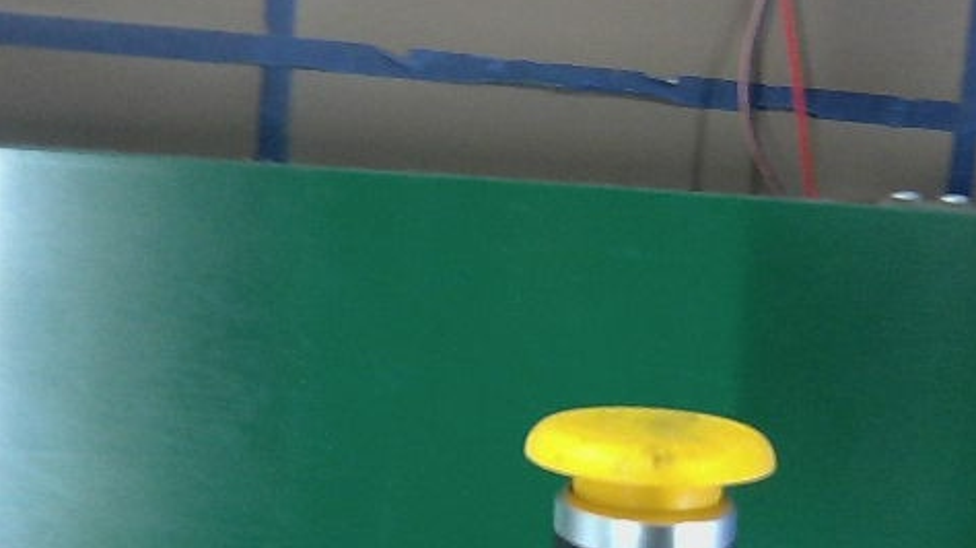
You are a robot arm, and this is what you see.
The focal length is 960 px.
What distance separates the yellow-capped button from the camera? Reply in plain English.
152mm, roughly.

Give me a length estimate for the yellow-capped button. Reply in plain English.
around 41mm

